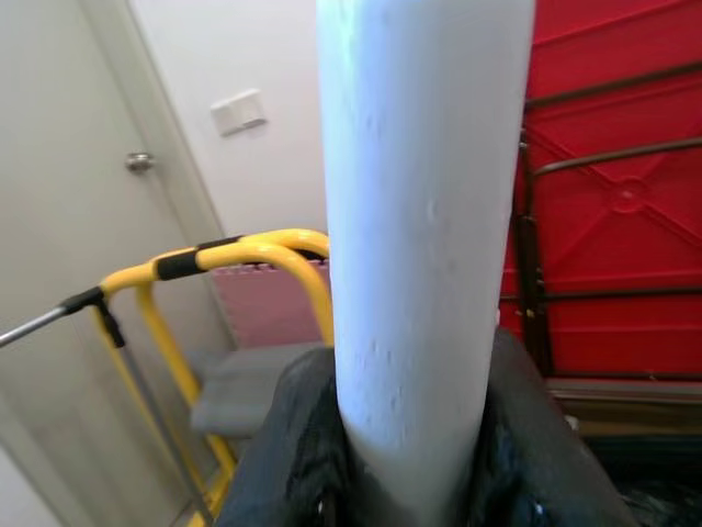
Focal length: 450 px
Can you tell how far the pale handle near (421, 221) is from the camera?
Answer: 0.056m
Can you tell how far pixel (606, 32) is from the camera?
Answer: 0.687m
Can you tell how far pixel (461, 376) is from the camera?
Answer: 0.062m
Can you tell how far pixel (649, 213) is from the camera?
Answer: 0.770m
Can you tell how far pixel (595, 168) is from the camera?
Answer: 0.769m
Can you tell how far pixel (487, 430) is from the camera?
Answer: 0.066m
